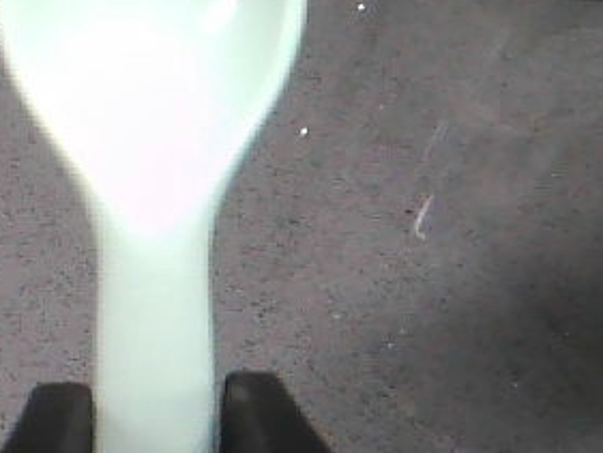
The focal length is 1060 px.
<question>Please verify whether the lens is less than 100 cm from the point at column 423, row 430.</question>
<answer>yes</answer>
<question>Please verify whether the lens is less than 50 cm from the point at column 554, row 9.</question>
<answer>no</answer>
<question>Please verify whether the lens is less than 30 cm from the point at column 125, row 74.</question>
<answer>yes</answer>
